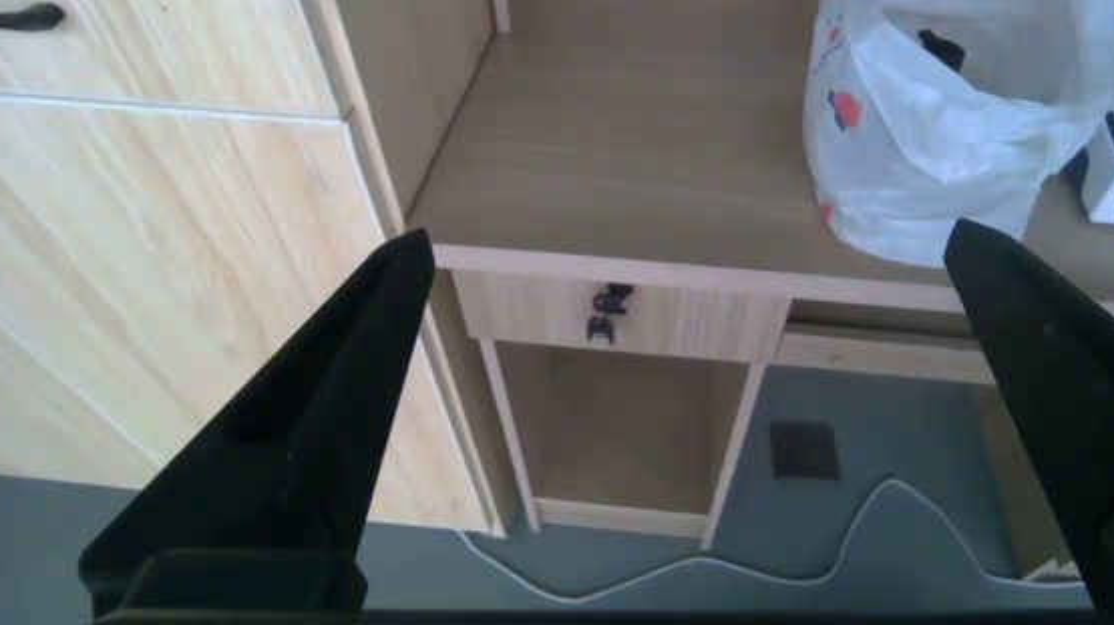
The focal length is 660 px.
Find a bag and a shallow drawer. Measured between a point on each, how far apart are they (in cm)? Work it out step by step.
Bag: at (936, 143), depth: about 41.5 cm
Shallow drawer: at (698, 324), depth: about 58.8 cm
Offset in the image plane: about 18.2 cm
Depth offset = 58.8 - 41.5 = 17.3 cm
Straight-line distance = sqrt(offset in the image plane^2 + depth offset^2) = sqrt(18.2^2 + 17.3^2) = 25.1 cm
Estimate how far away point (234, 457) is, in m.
0.08
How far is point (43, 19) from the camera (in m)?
0.40
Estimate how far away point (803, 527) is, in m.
1.06
